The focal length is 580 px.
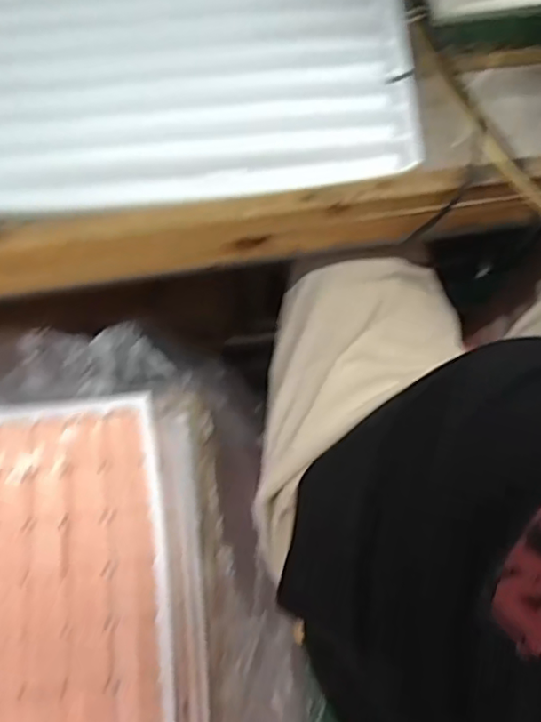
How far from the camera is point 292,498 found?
0.427m

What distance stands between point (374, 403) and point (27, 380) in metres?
0.360

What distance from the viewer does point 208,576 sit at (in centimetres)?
60.3

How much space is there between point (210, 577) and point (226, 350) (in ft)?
1.436

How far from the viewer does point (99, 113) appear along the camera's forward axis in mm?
467

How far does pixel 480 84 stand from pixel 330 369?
0.855 ft

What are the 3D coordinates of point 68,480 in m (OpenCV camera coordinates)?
(-0.154, 0.090, 0.464)

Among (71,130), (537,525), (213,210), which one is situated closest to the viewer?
(537,525)

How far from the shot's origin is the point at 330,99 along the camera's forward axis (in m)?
0.457

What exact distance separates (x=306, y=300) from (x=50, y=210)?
221mm

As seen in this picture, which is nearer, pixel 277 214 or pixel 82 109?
pixel 277 214

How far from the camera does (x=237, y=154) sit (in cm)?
44.6

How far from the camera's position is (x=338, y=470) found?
0.399 m

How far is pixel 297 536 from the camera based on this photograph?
15.73 inches

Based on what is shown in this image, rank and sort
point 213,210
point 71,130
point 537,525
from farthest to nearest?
point 71,130 → point 213,210 → point 537,525

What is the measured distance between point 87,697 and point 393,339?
0.339 m

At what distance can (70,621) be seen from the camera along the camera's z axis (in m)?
0.440

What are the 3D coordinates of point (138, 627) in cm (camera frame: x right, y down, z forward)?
(-9.3, 18.8, 43.7)

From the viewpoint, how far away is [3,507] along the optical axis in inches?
18.11

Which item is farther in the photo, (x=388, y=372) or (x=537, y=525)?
(x=388, y=372)

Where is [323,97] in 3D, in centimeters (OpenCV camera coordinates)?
(4.4, -21.5, 45.9)

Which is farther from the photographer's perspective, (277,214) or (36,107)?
(36,107)

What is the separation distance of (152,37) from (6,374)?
0.351m
